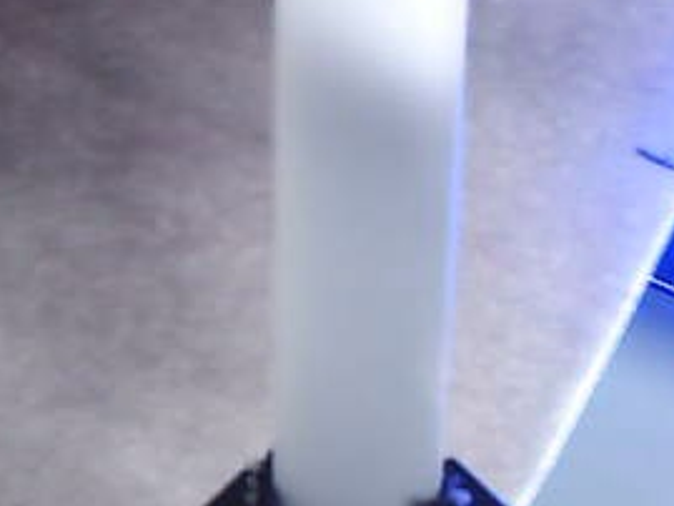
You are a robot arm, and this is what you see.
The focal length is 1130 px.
How far is the point at (36, 384) from where the picture was taken? No need to be exact.
Somewhere near 8 inches.
Of the point at (296, 384) and the point at (43, 331), is the latter farther from the camera?
yes
Please report the distance between the lens and the point at (590, 141). No need to be exact.
Its depth is about 8 inches.
Depth estimate for the point at (86, 392), please. No need to be exact.
8 inches from the camera.
